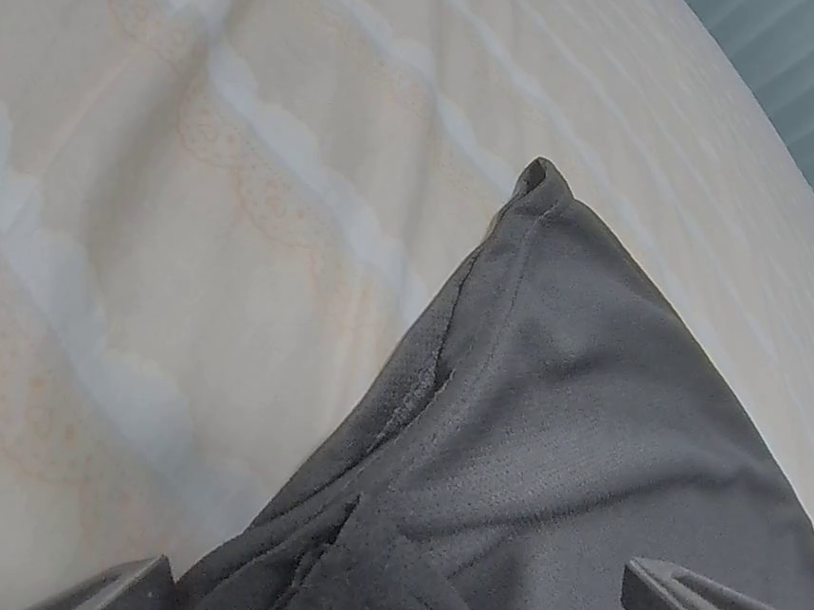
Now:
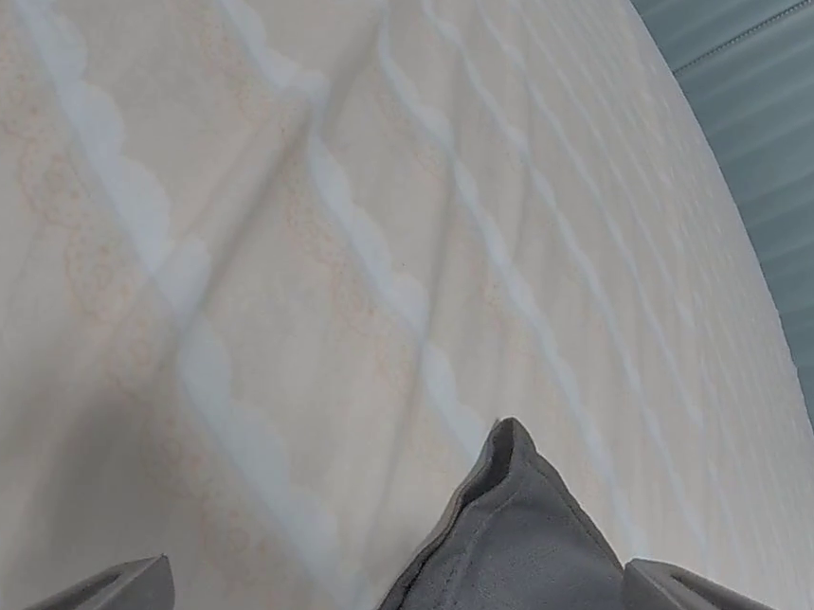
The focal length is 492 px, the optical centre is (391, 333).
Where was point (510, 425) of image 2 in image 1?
[539, 164]
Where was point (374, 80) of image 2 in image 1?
out of view
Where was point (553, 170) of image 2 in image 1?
[542, 4]
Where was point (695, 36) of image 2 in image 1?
out of view
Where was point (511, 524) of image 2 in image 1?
[559, 242]
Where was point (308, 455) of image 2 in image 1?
[342, 147]
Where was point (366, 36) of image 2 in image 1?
out of view
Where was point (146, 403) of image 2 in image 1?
[190, 88]
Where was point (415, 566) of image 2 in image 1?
[467, 266]
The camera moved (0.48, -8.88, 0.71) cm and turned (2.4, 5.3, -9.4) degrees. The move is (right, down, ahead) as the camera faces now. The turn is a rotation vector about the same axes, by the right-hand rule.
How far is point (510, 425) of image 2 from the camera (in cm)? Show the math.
Same point in image 1: (539, 164)
Lens distortion: too large to triangulate
Depth ≈ 19.0 cm
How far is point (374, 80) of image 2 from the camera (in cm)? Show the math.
Same point in image 1: out of view, so can't triangulate
Depth ≈ 20.4 cm
